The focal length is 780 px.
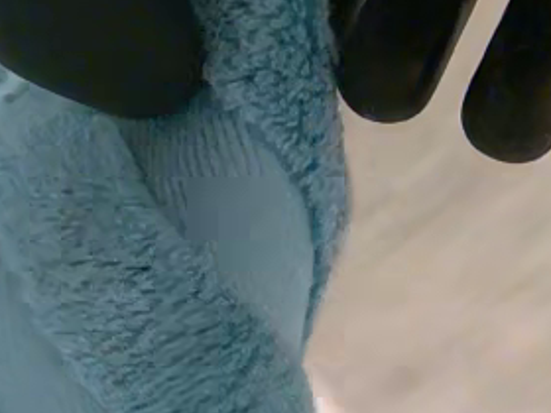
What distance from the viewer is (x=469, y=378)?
603 millimetres

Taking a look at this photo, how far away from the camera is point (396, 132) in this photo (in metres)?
0.635

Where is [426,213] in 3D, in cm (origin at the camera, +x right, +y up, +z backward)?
(12.0, -0.5, -62.2)

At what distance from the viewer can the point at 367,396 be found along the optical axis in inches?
25.28

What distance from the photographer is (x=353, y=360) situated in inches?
25.53

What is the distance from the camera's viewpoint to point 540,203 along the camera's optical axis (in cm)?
58.0

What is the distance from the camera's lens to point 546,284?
57.7 centimetres

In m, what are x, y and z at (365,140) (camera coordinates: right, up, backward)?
(0.075, 0.056, -0.648)

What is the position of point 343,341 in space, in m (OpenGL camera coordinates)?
(0.056, -0.110, -0.654)

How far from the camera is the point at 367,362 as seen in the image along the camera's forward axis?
64.3 centimetres

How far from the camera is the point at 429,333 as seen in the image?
2.030 ft

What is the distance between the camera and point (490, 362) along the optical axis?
1.954 ft
